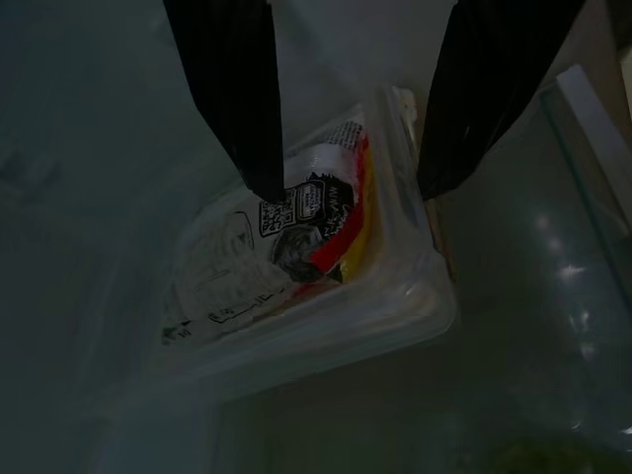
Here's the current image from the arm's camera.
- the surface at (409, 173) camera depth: 11 centimetres
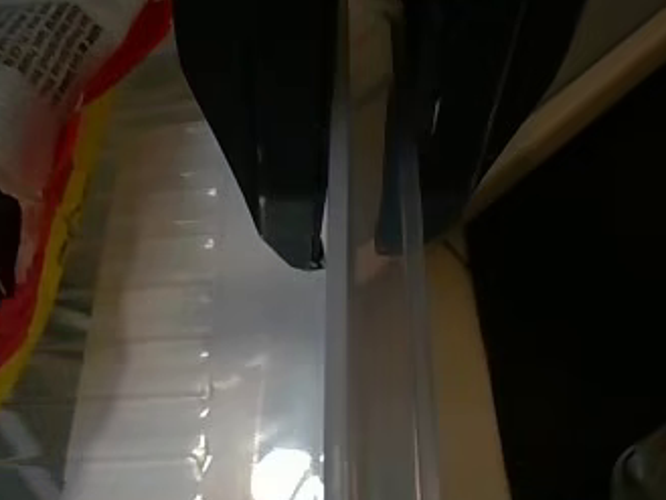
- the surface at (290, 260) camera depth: 9 centimetres
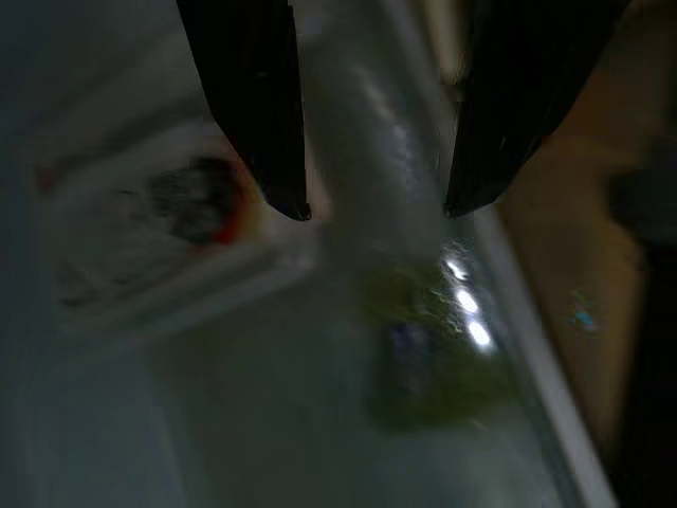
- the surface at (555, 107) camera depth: 7 centimetres
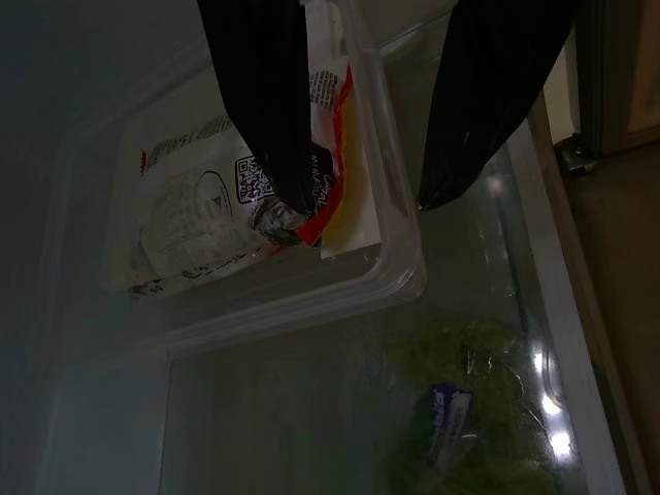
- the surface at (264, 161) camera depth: 9 centimetres
